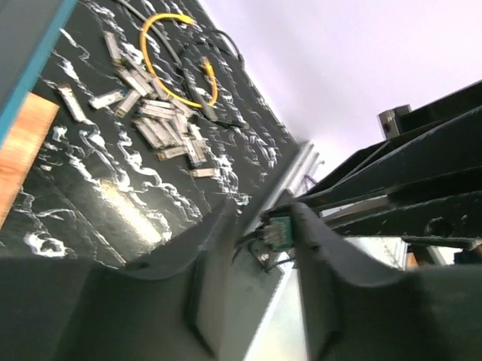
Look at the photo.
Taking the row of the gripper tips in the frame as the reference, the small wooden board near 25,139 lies above it.
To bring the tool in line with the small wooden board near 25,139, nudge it left.
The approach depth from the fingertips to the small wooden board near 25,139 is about 19.3 cm.
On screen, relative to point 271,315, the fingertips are higher.
